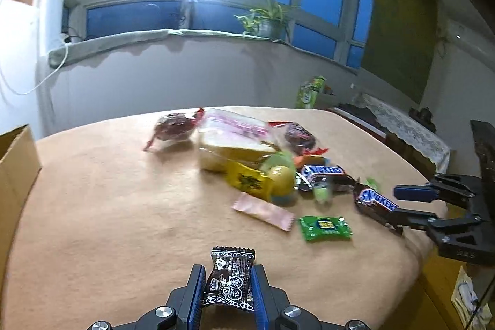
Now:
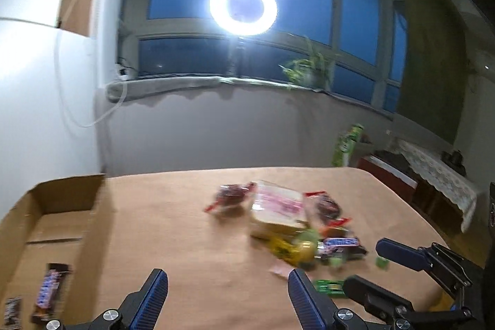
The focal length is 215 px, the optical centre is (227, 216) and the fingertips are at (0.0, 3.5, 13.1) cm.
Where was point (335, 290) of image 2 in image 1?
[328, 229]
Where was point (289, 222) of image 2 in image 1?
[253, 146]
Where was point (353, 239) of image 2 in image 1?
[337, 168]
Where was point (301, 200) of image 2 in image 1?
[265, 127]
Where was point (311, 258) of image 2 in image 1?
[289, 189]
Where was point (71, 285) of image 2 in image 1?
out of view
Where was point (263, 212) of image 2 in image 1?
[216, 137]
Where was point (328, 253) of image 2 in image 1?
[310, 182]
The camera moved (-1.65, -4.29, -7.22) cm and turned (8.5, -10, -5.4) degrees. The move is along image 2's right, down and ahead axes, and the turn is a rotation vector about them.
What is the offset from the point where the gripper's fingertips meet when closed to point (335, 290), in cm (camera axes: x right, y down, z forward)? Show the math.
In image 1: (328, 229)
Lens distortion: too large to triangulate
Depth by eye ≈ 21.5 cm
Right of the camera ≈ 12.4 cm
Down from the camera ≈ 8.6 cm
Offset = (right, down, depth) - fingertips = (12.4, 8.6, 21.5) - (0.0, 3.5, 13.1) = (12.4, 5.1, 8.4) cm
Between the fingers? no
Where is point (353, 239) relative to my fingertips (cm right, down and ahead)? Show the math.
In image 1: (337, 168)
Lens distortion: too large to triangulate
Depth by eye ≈ 27.1 cm
Right of the camera ≈ 18.1 cm
Down from the camera ≈ 3.4 cm
Offset = (right, down, depth) - fingertips = (18.1, 3.4, 27.1) - (0.0, 3.5, 13.1) = (18.1, -0.1, 14.0) cm
Between the fingers? no
